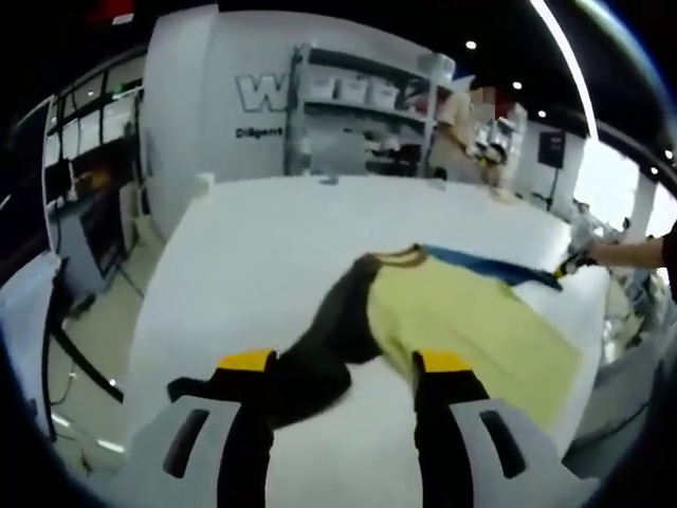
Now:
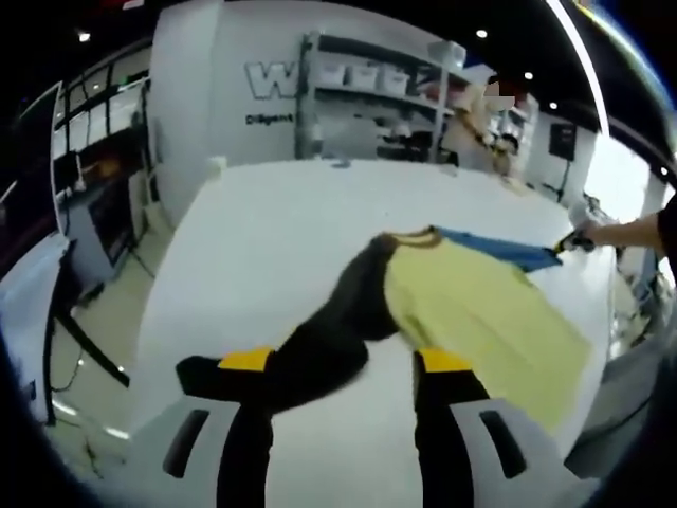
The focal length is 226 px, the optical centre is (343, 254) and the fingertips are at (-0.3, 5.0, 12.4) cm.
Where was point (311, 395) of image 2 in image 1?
[297, 416]
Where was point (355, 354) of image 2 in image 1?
[337, 378]
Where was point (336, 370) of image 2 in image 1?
[321, 393]
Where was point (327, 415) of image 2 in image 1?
[316, 434]
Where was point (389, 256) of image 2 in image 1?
[373, 277]
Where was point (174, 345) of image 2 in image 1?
[164, 363]
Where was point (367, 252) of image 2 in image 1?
[350, 274]
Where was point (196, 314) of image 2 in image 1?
[185, 333]
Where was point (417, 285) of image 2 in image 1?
[401, 305]
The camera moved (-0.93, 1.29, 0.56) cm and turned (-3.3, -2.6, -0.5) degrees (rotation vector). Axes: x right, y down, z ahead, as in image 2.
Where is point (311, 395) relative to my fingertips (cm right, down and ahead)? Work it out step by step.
In image 1: (297, 416)
Lens distortion: too large to triangulate
Depth by eye ≈ 18.4 cm
Right of the camera ≈ -3.0 cm
Down from the camera ≈ 13.5 cm
Offset = (right, down, depth) − fingertips = (-3.0, 13.5, 18.4) − (-0.3, 5.0, 12.4) = (-2.7, 8.5, 6.0) cm
Would the fingertips close on that exact spot? no
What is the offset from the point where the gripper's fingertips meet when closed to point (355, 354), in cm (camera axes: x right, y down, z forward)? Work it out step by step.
In image 1: (337, 378)
Lens distortion: too large to triangulate
Depth by eye ≈ 20.3 cm
Right of the camera ≈ 1.2 cm
Down from the camera ≈ 9.6 cm
Offset = (right, down, depth) − fingertips = (1.2, 9.6, 20.3) − (-0.3, 5.0, 12.4) = (1.5, 4.6, 7.9) cm
Would the fingertips close on that exact spot? no
